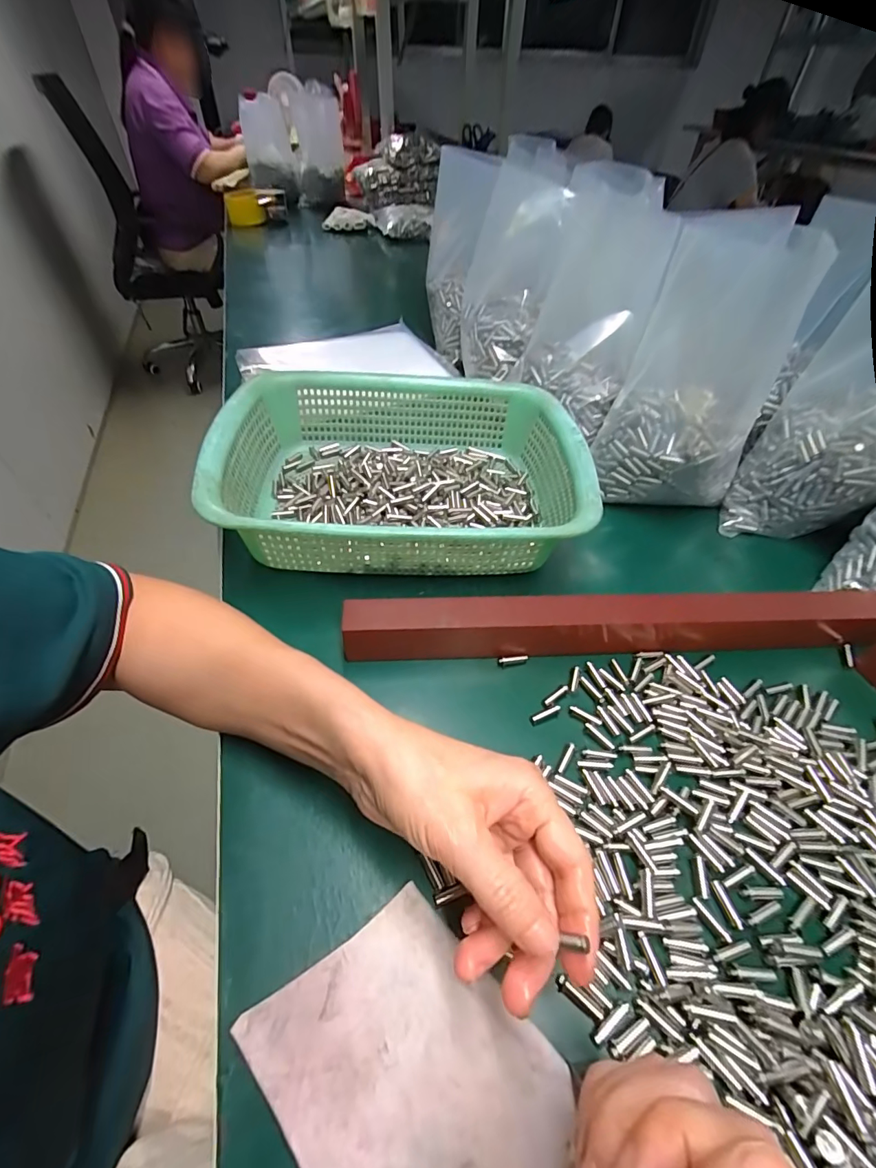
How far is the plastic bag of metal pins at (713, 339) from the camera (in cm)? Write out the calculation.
Opposite edges: (765, 209), (629, 504)
Real size: about 27.9 cm
Size in pixels = sqrt((765 - 629)^2 + (504 - 209)^2) = 325 px
Focal length: about 460 px
Depth = focal length * real size / size in pixels = 460 * 27.9 / 325 = 39.5 cm
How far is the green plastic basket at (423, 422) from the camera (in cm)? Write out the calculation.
Opposite edges: (195, 466), (599, 484)
Real size: about 34.9 cm
Size in pixels = sqrt((599 - 195)^2 + (484 - 466)^2) = 404 px
Depth = focal length * real size / size in pixels = 460 * 34.9 / 404 = 39.7 cm
